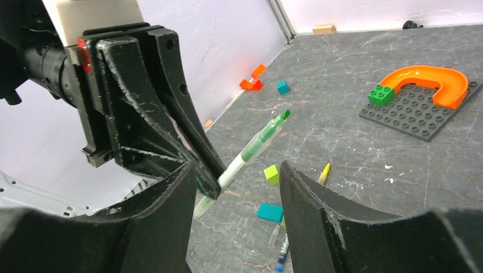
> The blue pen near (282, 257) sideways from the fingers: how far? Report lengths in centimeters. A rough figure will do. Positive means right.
+7
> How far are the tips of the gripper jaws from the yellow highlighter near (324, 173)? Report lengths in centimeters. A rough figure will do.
32
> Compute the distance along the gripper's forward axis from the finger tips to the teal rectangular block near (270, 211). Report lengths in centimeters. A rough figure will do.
9
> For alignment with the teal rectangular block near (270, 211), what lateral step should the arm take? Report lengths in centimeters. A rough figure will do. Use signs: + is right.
+6
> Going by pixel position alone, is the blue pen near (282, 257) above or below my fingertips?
below
